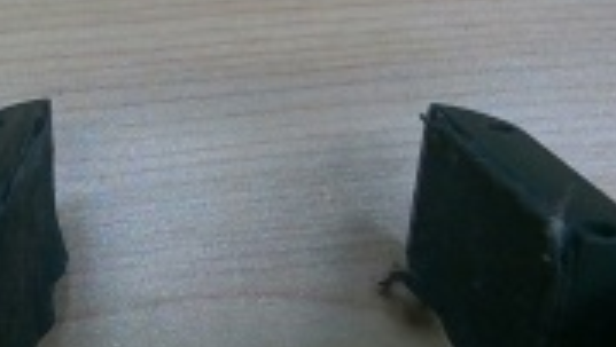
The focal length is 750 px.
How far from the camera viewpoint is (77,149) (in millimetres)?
115

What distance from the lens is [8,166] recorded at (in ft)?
0.243

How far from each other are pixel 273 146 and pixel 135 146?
0.022 m

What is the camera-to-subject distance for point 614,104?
13.5 centimetres

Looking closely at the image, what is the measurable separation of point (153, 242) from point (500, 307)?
2.01 inches

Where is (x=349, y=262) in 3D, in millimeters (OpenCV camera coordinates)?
(6, 13, 115)

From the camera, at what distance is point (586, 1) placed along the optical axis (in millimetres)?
144

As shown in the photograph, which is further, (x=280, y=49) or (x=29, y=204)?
(x=280, y=49)

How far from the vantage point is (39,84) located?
119mm

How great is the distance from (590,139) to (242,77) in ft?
0.188

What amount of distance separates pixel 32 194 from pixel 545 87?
3.55 inches

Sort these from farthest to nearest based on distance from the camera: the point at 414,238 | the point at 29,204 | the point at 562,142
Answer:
the point at 562,142 → the point at 414,238 → the point at 29,204

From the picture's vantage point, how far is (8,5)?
0.411ft

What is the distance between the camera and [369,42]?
13.3 centimetres

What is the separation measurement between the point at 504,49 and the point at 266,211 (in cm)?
5.3

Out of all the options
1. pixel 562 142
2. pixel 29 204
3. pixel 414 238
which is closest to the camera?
pixel 29 204

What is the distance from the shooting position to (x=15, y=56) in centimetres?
12.1

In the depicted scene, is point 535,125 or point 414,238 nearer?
point 414,238

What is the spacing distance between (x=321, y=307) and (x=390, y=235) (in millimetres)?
16

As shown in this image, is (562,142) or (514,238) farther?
(562,142)

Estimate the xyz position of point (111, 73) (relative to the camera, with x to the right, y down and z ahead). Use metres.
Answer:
(-0.033, -0.017, 0.122)

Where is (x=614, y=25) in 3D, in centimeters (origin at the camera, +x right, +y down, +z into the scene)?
(5.3, -2.6, 14.3)

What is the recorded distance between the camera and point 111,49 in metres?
0.125
